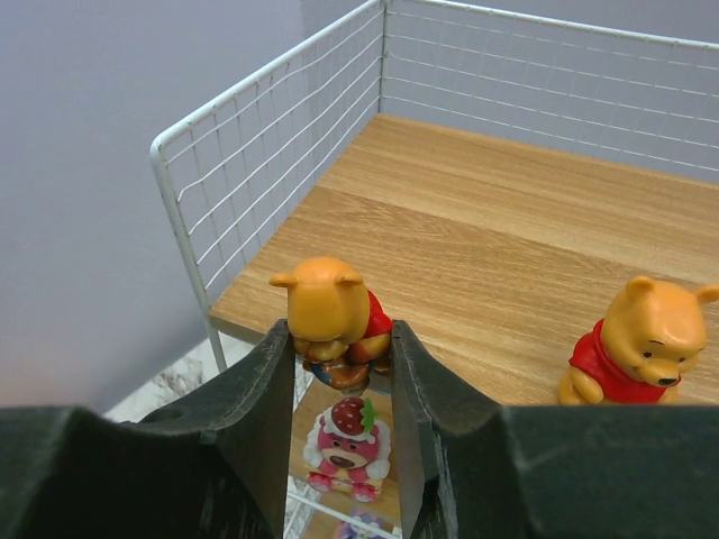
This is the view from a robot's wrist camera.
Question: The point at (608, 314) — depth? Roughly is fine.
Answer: Roughly 13 centimetres from the viewpoint.

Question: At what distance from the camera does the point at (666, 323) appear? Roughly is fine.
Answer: Close to 11 centimetres.

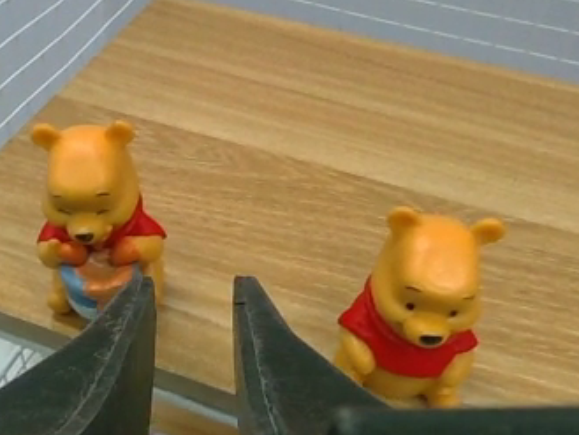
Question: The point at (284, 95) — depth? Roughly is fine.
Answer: Roughly 26 centimetres from the viewpoint.

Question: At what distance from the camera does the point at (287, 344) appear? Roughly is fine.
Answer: Close to 10 centimetres.

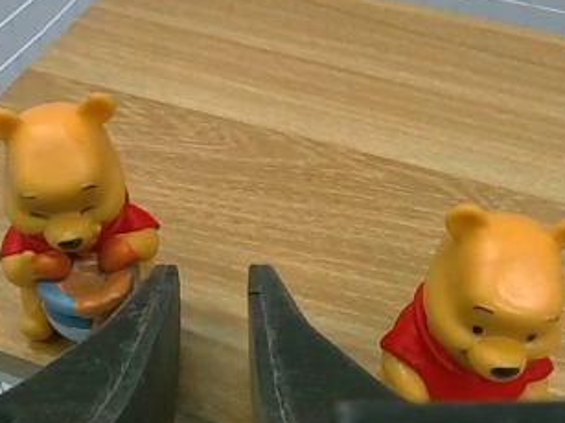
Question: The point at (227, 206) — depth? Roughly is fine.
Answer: Roughly 19 centimetres from the viewpoint.

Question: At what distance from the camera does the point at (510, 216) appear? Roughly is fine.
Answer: Close to 13 centimetres.

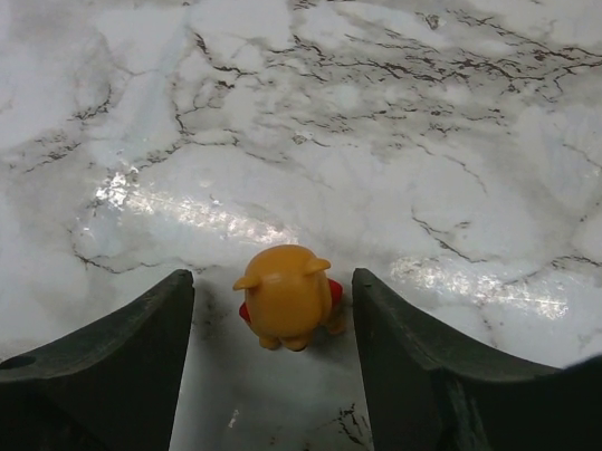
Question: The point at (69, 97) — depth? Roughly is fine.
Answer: Roughly 17 centimetres from the viewpoint.

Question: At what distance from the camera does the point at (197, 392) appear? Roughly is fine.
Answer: Close to 15 centimetres.

